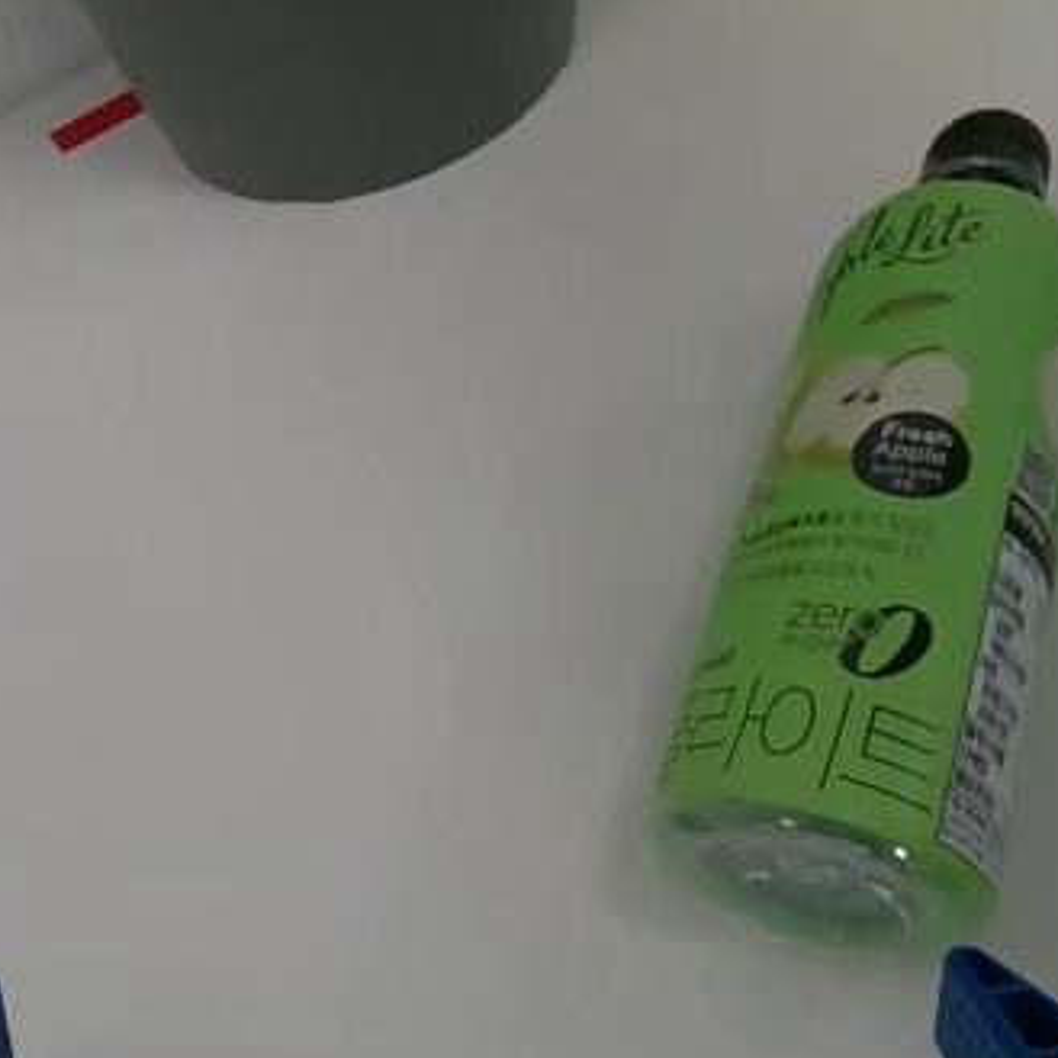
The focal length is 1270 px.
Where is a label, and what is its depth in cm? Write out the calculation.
Location: (882, 541)
Opposite edges: (759, 472), (1057, 552)
Size in the image = √((1057 − 759)² + (552 − 472)²) = 309 px
Real size ≈ 5.8 cm
Distance from the camera = focal length × real size / size in the image = 1270 × 5.8 / 309 = 23.8 cm
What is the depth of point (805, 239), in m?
0.359
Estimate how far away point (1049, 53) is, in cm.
37.8
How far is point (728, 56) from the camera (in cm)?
41.4
